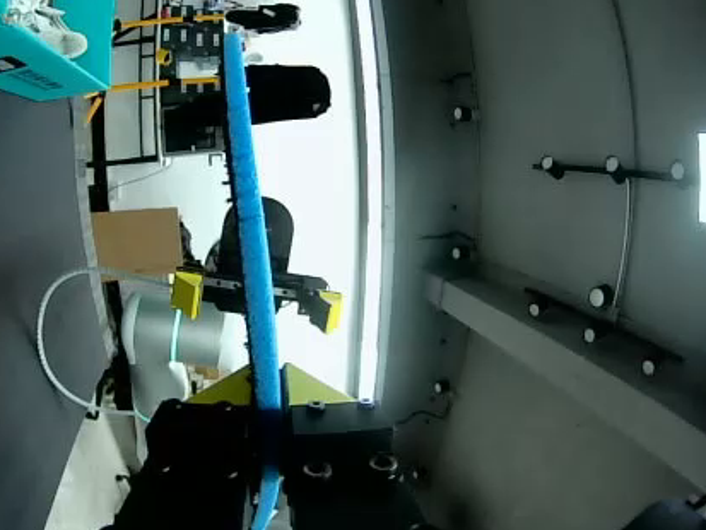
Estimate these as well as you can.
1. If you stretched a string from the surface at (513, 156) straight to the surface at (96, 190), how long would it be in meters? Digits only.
3.53
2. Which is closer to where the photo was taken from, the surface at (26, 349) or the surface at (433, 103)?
surface at (26, 349)
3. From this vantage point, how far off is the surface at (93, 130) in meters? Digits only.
2.41
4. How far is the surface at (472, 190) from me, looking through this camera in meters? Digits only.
3.14
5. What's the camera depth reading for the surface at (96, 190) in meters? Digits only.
2.52
